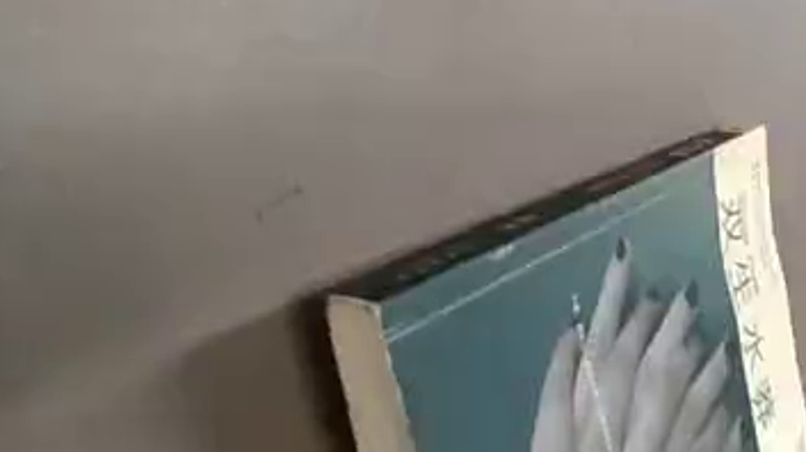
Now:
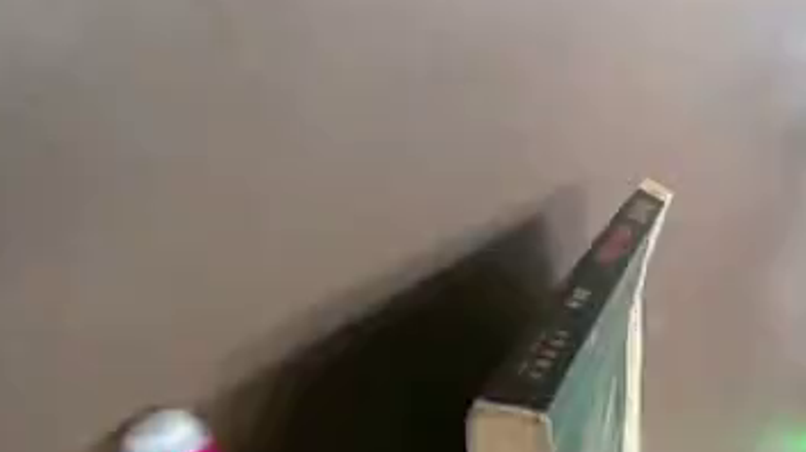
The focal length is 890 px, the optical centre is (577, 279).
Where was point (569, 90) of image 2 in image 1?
[764, 65]
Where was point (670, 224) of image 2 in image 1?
out of view
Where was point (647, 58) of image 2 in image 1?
out of view
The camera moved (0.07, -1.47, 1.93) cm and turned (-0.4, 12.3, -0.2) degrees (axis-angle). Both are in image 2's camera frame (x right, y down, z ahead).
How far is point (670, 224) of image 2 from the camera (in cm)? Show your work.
Same point in image 1: out of view, so can't triangulate
Depth by eye ≈ 46.4 cm
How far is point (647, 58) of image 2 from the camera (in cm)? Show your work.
Same point in image 1: out of view, so can't triangulate
Depth by eye ≈ 43.2 cm
